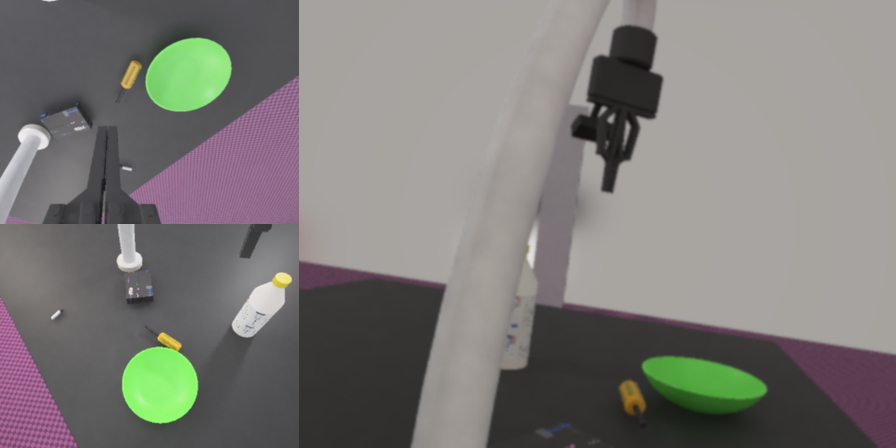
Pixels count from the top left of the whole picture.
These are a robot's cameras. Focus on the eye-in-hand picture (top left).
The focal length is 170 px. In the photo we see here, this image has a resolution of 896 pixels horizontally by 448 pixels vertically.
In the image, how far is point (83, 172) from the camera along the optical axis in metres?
0.625

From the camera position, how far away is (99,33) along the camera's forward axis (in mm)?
336

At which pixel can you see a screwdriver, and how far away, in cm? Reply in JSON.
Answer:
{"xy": [129, 77], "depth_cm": 38.3}

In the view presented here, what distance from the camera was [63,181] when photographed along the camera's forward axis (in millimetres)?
651

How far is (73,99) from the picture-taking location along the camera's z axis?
0.429m

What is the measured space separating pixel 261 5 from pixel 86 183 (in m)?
0.732

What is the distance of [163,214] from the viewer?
234.8 centimetres

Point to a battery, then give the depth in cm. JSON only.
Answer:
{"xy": [125, 167], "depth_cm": 61.8}

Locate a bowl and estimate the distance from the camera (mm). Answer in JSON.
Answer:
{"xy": [188, 75], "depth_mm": 427}

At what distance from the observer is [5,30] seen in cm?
29.7

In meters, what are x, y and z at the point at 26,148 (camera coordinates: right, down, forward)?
(-0.329, 0.099, 0.421)

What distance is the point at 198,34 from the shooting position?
37.4 cm

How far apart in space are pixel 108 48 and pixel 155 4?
128 millimetres

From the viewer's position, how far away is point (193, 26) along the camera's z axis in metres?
0.361

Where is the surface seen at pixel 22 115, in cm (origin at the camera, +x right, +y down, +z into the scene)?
(-36.6, 1.3, 43.9)

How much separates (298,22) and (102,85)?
42.1 centimetres

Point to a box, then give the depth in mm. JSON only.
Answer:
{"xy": [66, 120], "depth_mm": 436}
